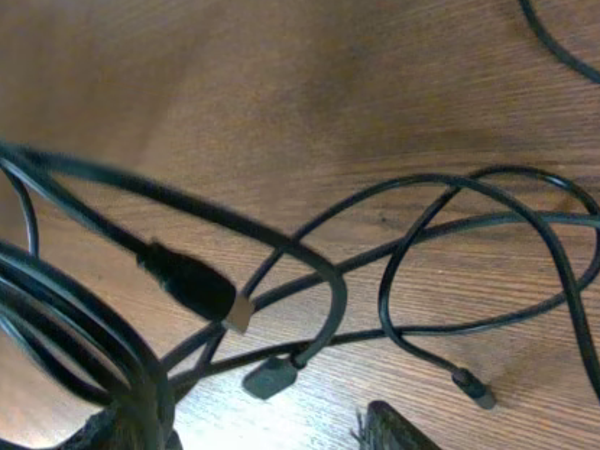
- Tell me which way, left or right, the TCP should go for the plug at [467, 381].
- I'm going with right.
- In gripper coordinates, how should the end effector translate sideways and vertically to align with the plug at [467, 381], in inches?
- The gripper should go 3.6 in to the right and 2.6 in down.
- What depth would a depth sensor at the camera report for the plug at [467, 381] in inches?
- Its depth is about 8.1 in.
